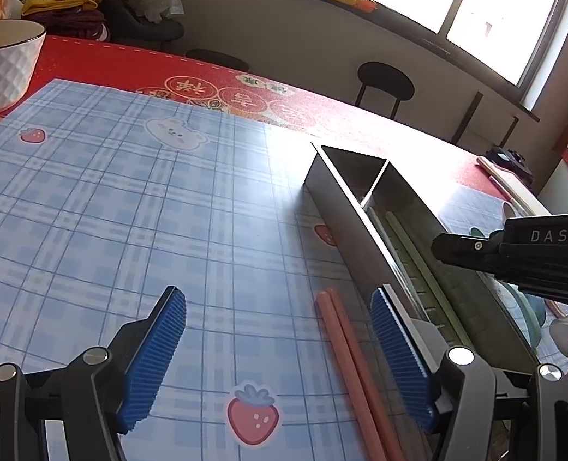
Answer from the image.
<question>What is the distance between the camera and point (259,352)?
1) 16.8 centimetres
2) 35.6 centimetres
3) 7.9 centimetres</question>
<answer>1</answer>
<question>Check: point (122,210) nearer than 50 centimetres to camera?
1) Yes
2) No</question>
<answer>1</answer>
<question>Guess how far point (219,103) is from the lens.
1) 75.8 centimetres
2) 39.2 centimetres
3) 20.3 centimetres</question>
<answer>2</answer>
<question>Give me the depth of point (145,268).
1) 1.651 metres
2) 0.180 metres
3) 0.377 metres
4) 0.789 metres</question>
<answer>2</answer>
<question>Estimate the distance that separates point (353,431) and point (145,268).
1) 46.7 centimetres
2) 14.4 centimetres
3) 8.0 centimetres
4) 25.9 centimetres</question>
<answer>2</answer>
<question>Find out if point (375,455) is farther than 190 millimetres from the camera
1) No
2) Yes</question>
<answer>1</answer>
